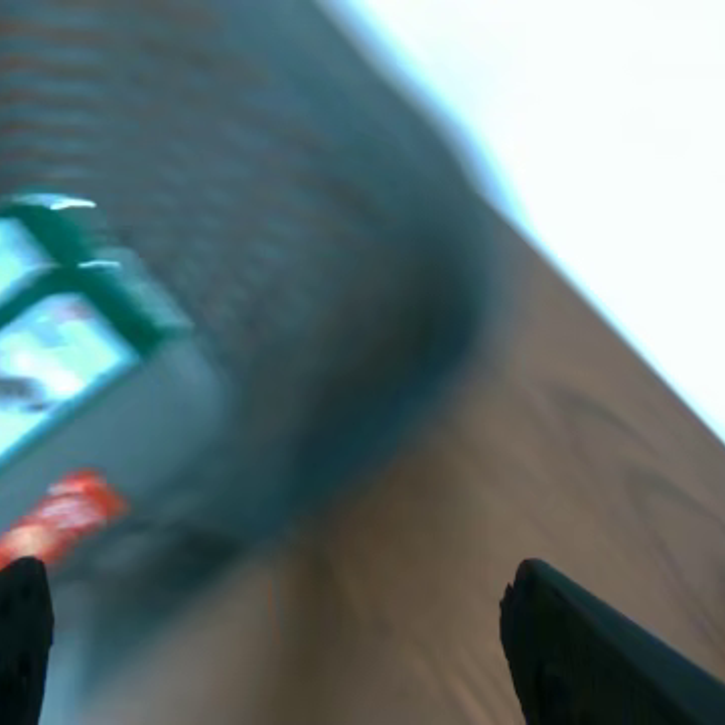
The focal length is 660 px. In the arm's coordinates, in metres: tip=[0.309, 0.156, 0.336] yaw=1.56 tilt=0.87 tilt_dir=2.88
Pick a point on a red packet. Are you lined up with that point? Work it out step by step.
Red packet: pixel (77, 506)
Going straight down, the gripper lands at: (116, 611)
Error right in the image ≈ -0.029 m
Error up in the image ≈ 0.059 m
Image right, in the arm's axes = (cos(yaw), sin(yaw)) = (cos(1.56), sin(1.56)) = (0.011, 1.000)
Image up, in the arm's axes = (-sin(yaw), cos(yaw)) = (-1.000, 0.011)
Move = error right × image right + error up × image up = -0.029 × (0.011, 1.000) + 0.059 × (-1.000, 0.011) = (-0.059, -0.028) m
Goal = tip + move = (0.309, 0.156) + (-0.059, -0.028) = (0.250, 0.128) m
Length of the move = √((-0.059)² + (-0.028)²) = 0.065 m
Lined up (within 0.02 m)? 0.065 ≥ 0.02, so no
